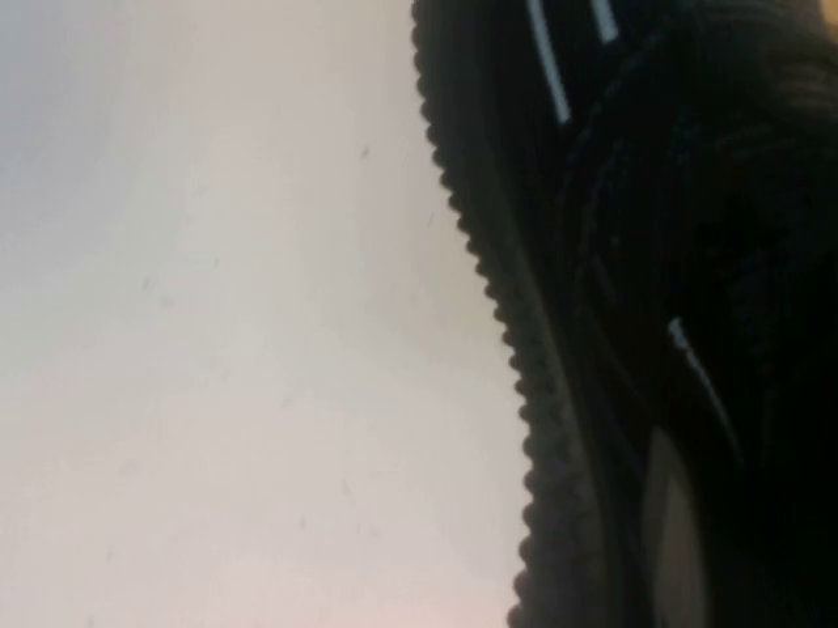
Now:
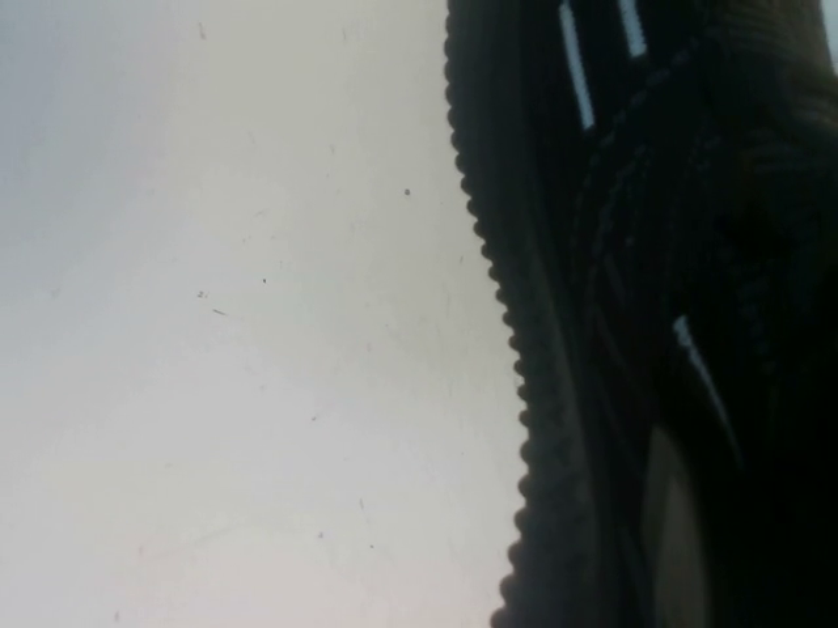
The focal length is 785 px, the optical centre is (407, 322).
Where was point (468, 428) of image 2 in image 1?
[451, 392]
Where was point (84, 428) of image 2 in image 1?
[30, 435]
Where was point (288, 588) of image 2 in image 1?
[271, 580]
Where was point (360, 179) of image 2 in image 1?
[314, 130]
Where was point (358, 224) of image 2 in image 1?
[315, 181]
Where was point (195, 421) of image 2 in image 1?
[153, 415]
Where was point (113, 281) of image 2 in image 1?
[45, 270]
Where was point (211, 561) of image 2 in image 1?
[185, 562]
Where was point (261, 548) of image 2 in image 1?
[238, 543]
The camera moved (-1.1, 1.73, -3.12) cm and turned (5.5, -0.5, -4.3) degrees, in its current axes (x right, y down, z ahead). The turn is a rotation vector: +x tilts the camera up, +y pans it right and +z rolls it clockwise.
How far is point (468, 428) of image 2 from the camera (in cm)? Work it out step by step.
Same point in image 1: (451, 392)
Lens distortion: small
Without the rotation = (451, 392) rotated by (-5.5, 0.5, 4.3) degrees = (450, 472)
Disparity in y = 472 - 428 = 44 px
Pixels from centre = 472 - 322 = 150 px
Depth = (focal length * move down - pixels from centre * move ahead) / disparity = (785 * 1.73 - 150 * (-3.12)) / 44 = (1358.05 - (-468)) / 44 = 1826.05 / 44 = 41.5 cm
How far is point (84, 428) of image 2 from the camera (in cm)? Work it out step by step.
Same point in image 1: (30, 435)
Lens distortion: small
Without the rotation = (30, 435) rotated by (-5.5, 0.5, 4.3) degrees = (22, 484)
Disparity in x = 22 - 84 = -62 px
Pixels from centre = 22 - 407 = -385 px
Depth = (focal length * move right - pixels from centre * move ahead) / disparity = (785 * (-1.1) - (-385) * (-3.12)) / (-62) = (-863.5 - 1201.2) / (-62) = -2064.7 / (-62) = 33.3 cm
